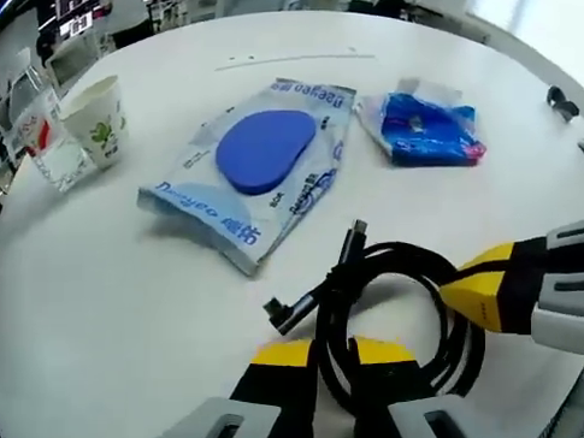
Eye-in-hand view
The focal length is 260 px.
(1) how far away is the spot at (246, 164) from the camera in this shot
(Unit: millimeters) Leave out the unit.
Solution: 200
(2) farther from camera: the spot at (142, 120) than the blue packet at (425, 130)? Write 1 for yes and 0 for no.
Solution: 1
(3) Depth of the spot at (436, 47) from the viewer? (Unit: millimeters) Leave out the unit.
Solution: 547
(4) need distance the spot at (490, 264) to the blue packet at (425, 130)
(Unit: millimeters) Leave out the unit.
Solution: 175
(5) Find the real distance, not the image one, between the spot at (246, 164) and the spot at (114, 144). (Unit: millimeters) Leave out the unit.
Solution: 153
